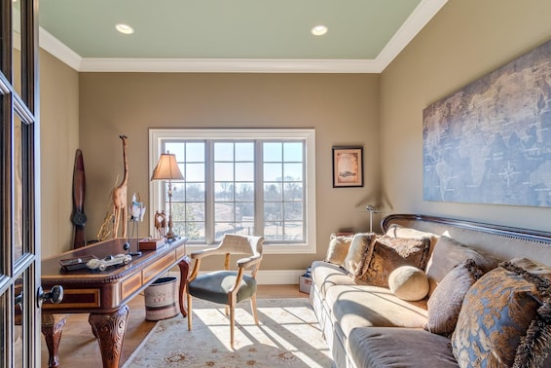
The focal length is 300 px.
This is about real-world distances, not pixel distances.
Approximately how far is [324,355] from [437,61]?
261 centimetres

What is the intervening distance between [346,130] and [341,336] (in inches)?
105

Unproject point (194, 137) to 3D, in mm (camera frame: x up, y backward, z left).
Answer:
(586, -3781, 1037)

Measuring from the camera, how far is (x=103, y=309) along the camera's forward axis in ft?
5.11

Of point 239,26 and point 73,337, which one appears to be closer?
point 73,337

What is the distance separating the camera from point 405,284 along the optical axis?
1971mm

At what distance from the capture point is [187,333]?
2519 mm

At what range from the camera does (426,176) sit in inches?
107

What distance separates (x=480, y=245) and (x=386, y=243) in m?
0.62

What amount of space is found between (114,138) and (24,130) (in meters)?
3.09

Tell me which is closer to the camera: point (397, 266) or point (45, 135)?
point (397, 266)

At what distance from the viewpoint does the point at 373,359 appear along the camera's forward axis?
1315 millimetres

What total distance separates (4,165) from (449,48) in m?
2.90

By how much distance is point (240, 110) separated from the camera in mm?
3805

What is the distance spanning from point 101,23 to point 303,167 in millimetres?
2657

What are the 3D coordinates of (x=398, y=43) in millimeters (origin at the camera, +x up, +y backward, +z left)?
(1503, -3222, -1319)

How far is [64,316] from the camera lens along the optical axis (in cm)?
209

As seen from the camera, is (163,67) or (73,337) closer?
(73,337)

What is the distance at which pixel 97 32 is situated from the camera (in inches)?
120

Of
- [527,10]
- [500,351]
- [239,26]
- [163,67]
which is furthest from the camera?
[163,67]

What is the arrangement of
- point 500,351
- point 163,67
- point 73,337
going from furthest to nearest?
point 163,67 > point 73,337 > point 500,351

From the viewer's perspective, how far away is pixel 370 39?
3.23 m

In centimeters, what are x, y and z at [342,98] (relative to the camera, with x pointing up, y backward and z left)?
(110, -386, -86)
